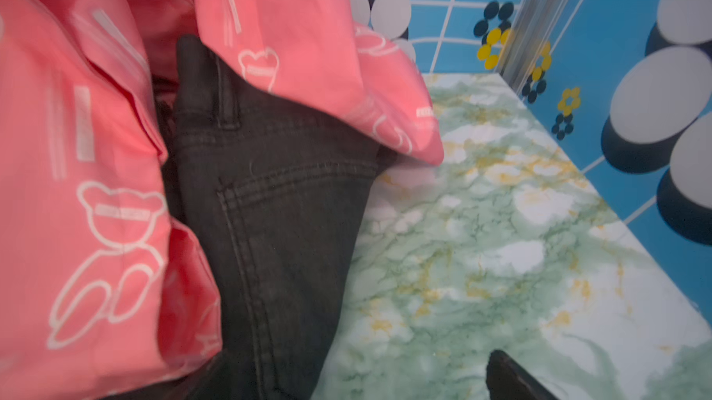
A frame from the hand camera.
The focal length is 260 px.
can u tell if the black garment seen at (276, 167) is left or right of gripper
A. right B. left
B
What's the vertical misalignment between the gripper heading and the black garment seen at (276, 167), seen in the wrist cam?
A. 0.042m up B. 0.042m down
A
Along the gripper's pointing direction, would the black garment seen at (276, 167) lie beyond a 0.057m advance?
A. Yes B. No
A
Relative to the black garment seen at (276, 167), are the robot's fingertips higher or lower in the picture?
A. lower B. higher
A
